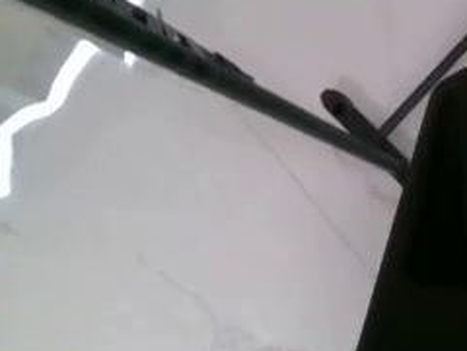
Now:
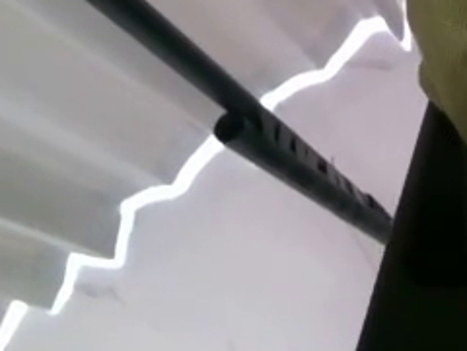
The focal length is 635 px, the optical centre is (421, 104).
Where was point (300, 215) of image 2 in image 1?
[189, 111]
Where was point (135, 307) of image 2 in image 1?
[33, 233]
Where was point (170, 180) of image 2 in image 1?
[43, 96]
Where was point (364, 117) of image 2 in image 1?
[241, 1]
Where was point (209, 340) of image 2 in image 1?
[116, 251]
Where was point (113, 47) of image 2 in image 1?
out of view
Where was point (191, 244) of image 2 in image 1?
[81, 160]
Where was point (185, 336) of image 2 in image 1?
[91, 251]
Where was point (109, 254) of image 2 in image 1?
out of view
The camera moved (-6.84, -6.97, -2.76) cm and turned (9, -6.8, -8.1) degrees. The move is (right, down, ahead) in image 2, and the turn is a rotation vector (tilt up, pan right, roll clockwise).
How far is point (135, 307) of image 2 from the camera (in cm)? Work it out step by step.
Same point in image 1: (33, 233)
Lens distortion: too large to triangulate
Depth by eye ≈ 130.4 cm
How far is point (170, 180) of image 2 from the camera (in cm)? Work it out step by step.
Same point in image 1: (43, 96)
Lens distortion: too large to triangulate
Depth by eye ≈ 139.6 cm
